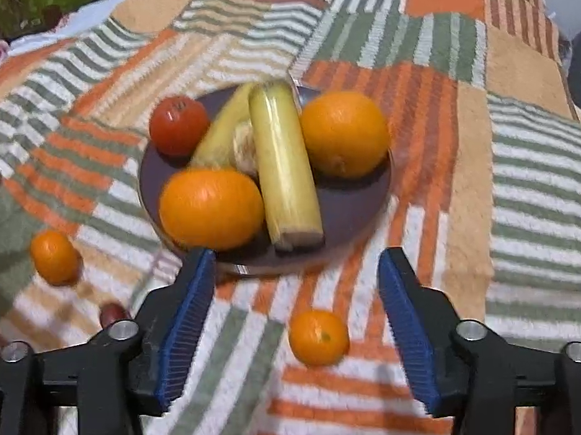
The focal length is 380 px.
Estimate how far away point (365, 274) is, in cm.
23.9
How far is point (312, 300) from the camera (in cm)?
22.9
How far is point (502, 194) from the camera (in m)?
0.271
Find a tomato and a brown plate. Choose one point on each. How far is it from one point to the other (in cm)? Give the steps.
Tomato: at (179, 121), depth ≈ 27.6 cm
Brown plate: at (351, 207), depth ≈ 26.9 cm
Offset in the image plane ≈ 14.1 cm
Depth offset = 27.6 - 26.9 = 0.7 cm
Straight-line distance = √(offset in the image plane² + depth offset²) = √(14.1² + 0.7²) = 14.1 cm
